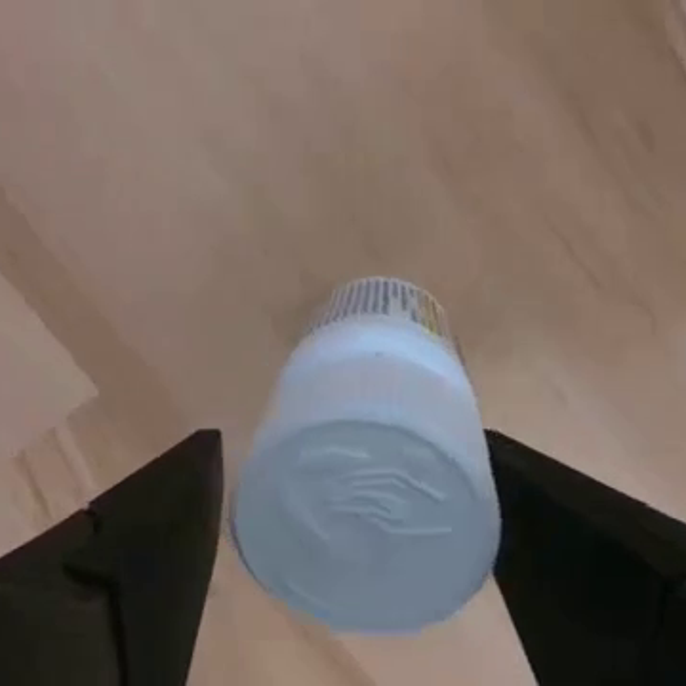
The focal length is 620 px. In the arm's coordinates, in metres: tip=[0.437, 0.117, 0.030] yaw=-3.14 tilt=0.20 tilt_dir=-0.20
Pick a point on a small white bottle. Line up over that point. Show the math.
Small white bottle: pixel (364, 505)
Going straight down, the gripper lands at: (352, 454)
Offset right in the image: about 0.004 m
Offset up in the image: about 0.008 m, ignoring height (the point only appears below the landing spot because of the viewpoint)
Image right, in the arm's axes = (cos(yaw), sin(yaw)) = (cos(-3.14), sin(-3.14)) = (-1.000, -0.002)
Image up, in the arm's axes = (-sin(yaw), cos(yaw)) = (0.002, -1.000)
Move = offset right * image right + offset up * image up = 0.004 * (-1.000, -0.002) + 0.008 * (0.002, -1.000) = (-0.004, -0.008) m
Target = tip + move = (0.437, 0.117) + (-0.004, -0.008) = (0.433, 0.109) m
Distance to move = sqrt((-0.004)^2 + (-0.008)^2) = 0.009 m
Lined up before the move (within 0.02 m)? 0.009 < 0.02, so yes
